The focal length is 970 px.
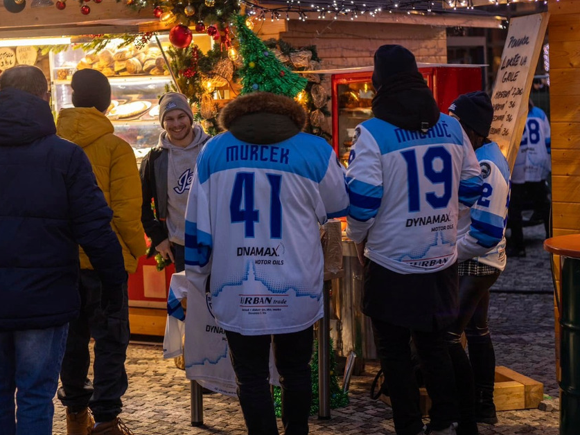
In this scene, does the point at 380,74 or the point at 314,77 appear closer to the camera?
the point at 380,74

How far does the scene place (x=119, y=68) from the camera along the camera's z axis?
26.8ft

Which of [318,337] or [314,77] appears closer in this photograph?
[318,337]

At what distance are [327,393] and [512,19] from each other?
2.89m

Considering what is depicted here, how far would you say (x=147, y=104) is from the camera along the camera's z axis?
8.15m

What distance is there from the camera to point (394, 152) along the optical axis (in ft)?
15.1

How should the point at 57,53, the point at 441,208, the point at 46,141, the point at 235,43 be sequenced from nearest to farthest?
1. the point at 46,141
2. the point at 441,208
3. the point at 235,43
4. the point at 57,53

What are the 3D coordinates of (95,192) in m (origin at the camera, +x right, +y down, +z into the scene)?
(-0.80, -0.10, 3.99)

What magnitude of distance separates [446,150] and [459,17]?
580 centimetres

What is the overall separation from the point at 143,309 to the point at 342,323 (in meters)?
2.11

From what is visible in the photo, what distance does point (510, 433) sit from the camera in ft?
17.5

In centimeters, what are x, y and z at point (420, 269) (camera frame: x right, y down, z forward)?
(62, 25, 463)

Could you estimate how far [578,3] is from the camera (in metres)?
6.04

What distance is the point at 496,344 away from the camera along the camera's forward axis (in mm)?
7395

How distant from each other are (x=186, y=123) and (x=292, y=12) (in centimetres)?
202

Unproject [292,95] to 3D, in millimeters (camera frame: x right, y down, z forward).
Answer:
(14, -840, 6669)

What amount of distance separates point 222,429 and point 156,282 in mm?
2280

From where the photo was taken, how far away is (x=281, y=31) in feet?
25.8

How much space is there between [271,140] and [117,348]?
1452 mm

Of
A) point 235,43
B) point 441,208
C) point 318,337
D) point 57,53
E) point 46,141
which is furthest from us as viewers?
point 57,53

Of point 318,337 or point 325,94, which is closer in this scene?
point 318,337

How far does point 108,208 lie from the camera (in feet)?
13.3

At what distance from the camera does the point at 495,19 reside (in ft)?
35.6
